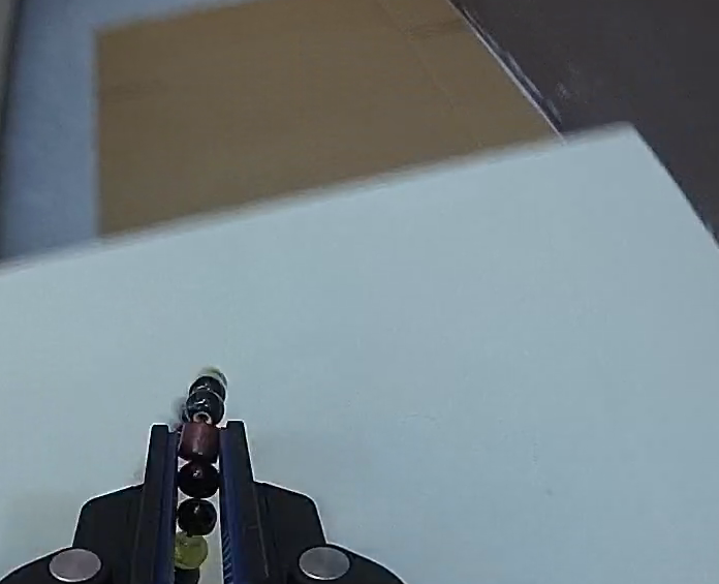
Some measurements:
Tell me how far into the scene pixel <64, 573> sits, measured from the camera. Give it in millimetres. Roughly is fine. Reply in plain English.
Answer: Its depth is about 69mm.
So how far away from us is pixel <641, 482> in this picture (millimetres)? Roughly is fine. Reply in plain English.
Answer: It's 173mm away.
In this image, which is closer: pixel <498, 141> or pixel <663, 399>? Reply in plain English.
Answer: Pixel <663, 399>, it seems.
